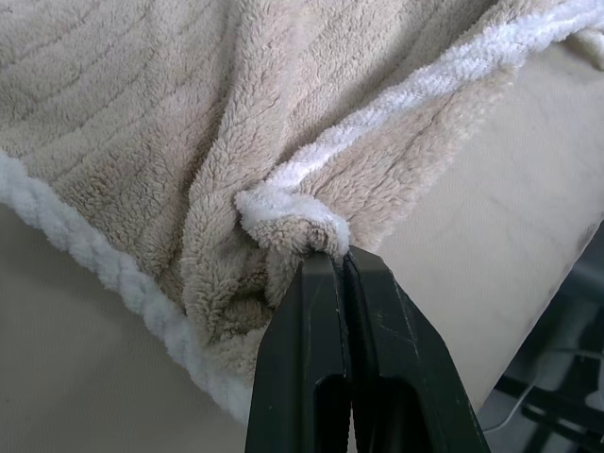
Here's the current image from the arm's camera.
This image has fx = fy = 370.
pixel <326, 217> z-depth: 9.0 cm.
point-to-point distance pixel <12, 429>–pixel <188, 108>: 10.4 cm.
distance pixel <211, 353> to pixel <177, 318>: 1.4 cm.
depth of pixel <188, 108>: 10.6 cm.
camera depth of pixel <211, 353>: 9.3 cm.
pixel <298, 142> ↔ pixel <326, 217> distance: 3.0 cm.
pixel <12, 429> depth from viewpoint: 10.3 cm.
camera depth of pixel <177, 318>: 9.9 cm.
